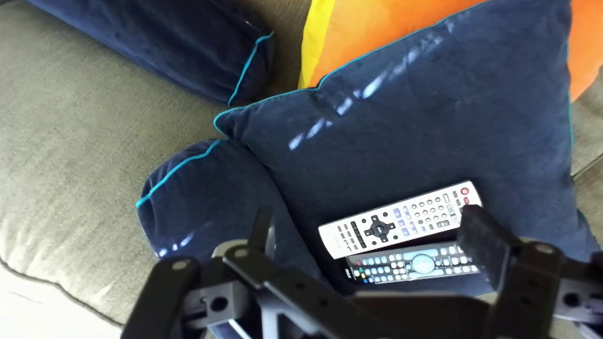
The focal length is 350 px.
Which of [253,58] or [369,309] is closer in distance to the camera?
[369,309]

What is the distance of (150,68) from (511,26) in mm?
525

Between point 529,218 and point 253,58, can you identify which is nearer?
point 529,218

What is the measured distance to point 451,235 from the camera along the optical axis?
395 millimetres

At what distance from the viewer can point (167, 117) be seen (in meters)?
0.568

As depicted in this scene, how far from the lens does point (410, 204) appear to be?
392 mm

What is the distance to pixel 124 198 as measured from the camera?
50.7cm

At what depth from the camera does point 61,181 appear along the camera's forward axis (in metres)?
0.490

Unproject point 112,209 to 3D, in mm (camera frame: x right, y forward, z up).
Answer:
(-277, 499, -54)

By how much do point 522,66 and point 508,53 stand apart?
0.064 feet

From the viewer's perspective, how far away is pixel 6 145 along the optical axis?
1.592ft

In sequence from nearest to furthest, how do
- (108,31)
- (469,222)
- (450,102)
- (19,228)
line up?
(469,222) → (450,102) → (19,228) → (108,31)

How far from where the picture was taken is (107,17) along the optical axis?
52.3 cm

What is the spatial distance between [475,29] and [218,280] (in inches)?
14.15

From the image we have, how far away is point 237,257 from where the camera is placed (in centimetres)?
11.3

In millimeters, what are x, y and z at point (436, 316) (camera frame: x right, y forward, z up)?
(34, 88, -37)

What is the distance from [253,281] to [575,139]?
81.7 centimetres

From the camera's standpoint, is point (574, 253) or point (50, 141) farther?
point (50, 141)

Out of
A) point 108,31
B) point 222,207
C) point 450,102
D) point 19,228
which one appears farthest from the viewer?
point 108,31

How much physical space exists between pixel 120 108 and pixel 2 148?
160mm

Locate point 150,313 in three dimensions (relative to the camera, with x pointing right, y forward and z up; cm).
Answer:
(-3.9, 8.8, -3.6)

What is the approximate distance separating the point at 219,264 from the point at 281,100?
13.47 inches

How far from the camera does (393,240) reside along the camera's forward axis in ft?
1.358
